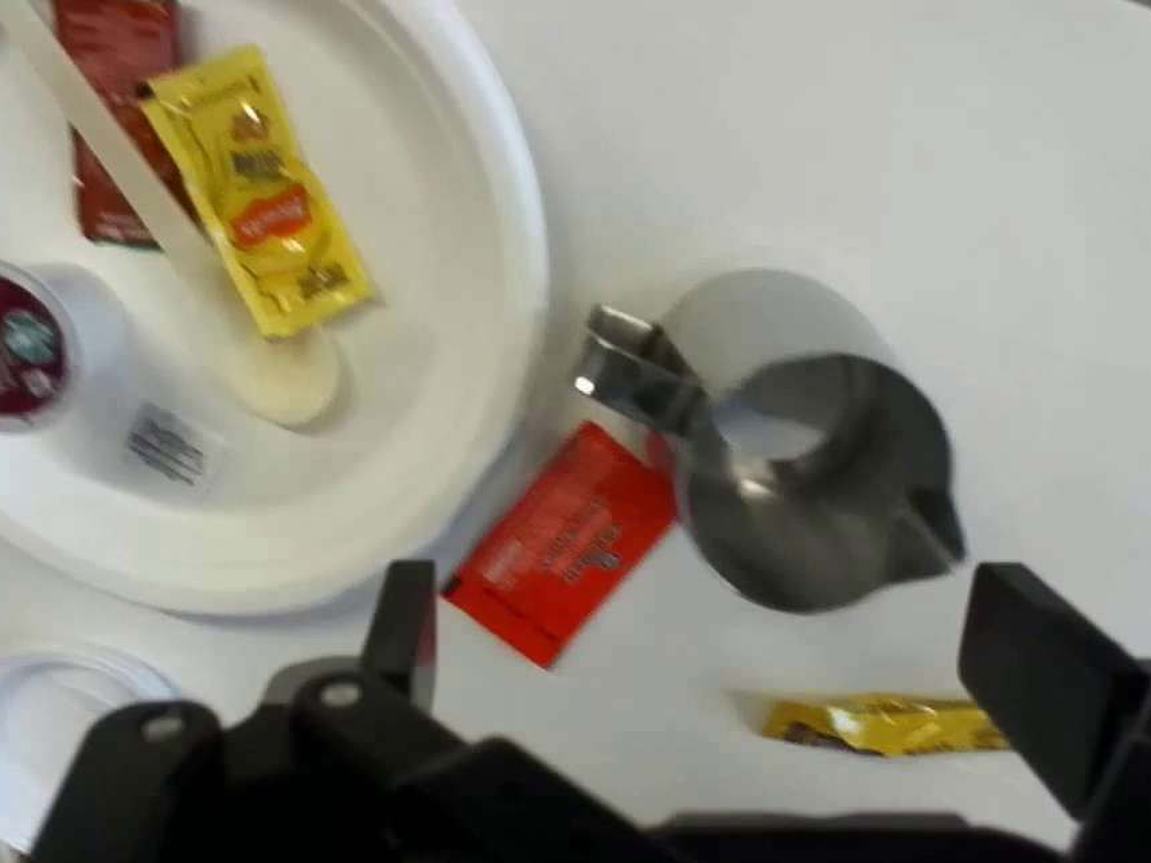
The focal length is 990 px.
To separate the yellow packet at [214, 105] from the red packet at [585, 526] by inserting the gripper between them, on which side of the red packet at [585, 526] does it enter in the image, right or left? left
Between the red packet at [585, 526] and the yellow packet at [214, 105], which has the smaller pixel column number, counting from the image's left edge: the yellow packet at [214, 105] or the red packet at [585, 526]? the yellow packet
